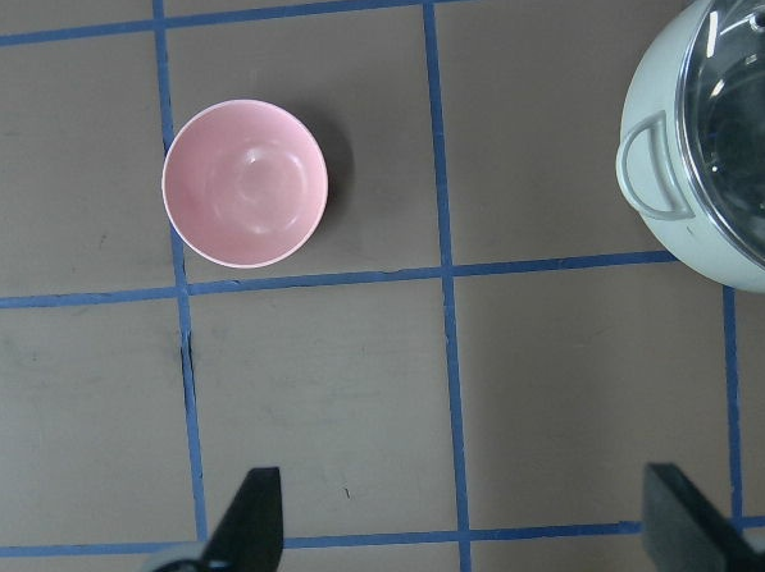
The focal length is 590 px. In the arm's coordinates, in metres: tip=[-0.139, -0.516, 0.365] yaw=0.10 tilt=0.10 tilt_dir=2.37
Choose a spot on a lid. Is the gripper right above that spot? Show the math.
Lid: pixel (748, 85)
Where the gripper would land: (453, 318)
Offset right in the picture ≈ 0.230 m
Offset up in the picture ≈ 0.189 m
Picture right, in the arm's axes = (cos(yaw), sin(yaw)) = (cos(0.10), sin(0.10)) = (0.995, 0.100)
Picture up, in the arm's axes = (-sin(yaw), cos(yaw)) = (-0.100, 0.995)
Move = offset right × picture right + offset up × picture up = 0.230 × (0.995, 0.100) + 0.189 × (-0.100, 0.995) = (0.210, 0.211) m
Target = tip + move = (-0.139, -0.516) + (0.210, 0.211) = (0.071, -0.305) m
Distance to move = √(0.210² + 0.211²) = 0.298 m
Lined up (within 0.02 m)? 0.298 ≥ 0.02, so no
